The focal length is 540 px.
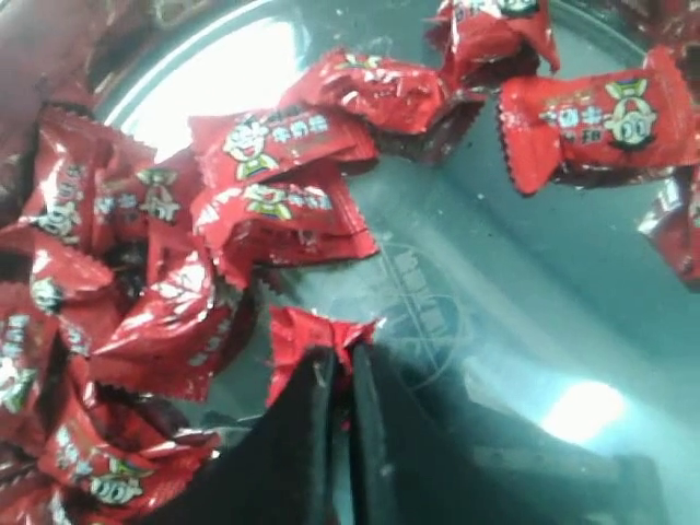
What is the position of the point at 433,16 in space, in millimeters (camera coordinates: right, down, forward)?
(23, -59, 143)

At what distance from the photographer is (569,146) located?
0.123m

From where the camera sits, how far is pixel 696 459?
0.411 feet

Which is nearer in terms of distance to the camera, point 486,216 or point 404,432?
point 404,432

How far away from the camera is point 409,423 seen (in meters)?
0.084

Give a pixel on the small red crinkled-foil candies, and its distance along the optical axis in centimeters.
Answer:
(605,112), 11.8 centimeters

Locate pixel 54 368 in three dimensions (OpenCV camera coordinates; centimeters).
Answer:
(-6.8, 3.0, 12.7)

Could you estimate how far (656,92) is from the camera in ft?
0.395

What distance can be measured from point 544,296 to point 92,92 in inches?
5.12

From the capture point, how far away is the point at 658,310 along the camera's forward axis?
5.13 inches

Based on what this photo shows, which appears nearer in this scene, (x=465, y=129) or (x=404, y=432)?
(x=404, y=432)

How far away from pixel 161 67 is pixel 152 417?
0.094 meters

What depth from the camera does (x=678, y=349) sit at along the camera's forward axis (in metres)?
0.129

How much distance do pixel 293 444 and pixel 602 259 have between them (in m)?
0.093

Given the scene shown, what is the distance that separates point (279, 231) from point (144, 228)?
0.112ft

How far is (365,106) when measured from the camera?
0.129m

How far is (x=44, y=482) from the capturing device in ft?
0.406
